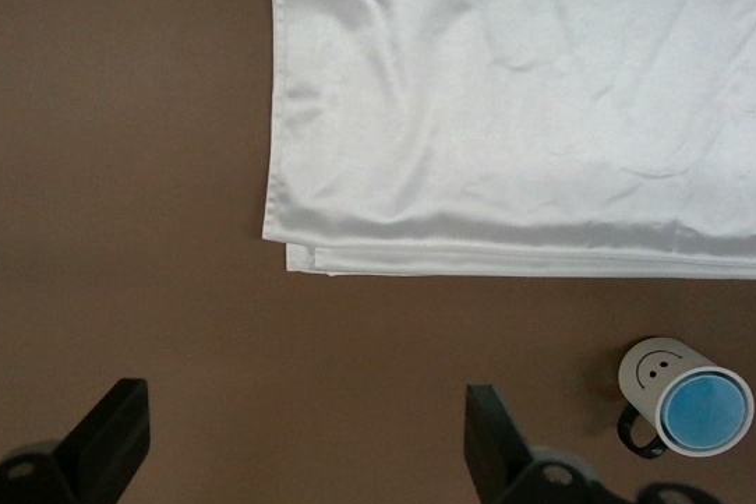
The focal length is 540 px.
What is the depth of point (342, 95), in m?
0.554
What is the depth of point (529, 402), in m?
0.606
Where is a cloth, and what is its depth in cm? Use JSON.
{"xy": [507, 99], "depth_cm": 55.4}
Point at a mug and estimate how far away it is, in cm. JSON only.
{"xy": [695, 401], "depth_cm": 51.5}
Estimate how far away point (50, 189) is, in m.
0.573
